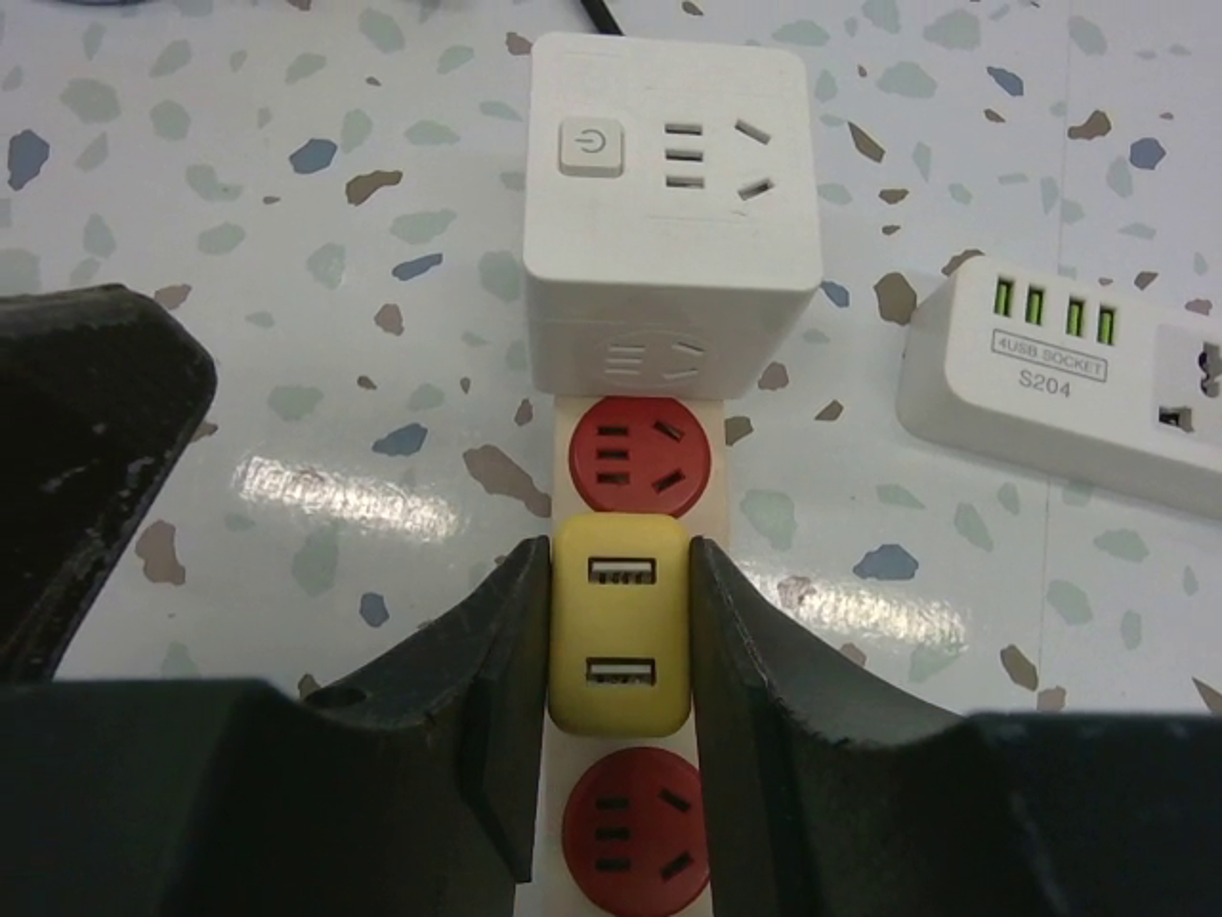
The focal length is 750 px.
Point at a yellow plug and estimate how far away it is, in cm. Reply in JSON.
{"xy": [617, 679], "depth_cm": 13.3}
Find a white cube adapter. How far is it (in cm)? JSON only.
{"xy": [673, 258], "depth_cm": 14.2}
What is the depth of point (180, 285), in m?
0.229
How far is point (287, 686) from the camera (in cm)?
20.1
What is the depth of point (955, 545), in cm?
22.6
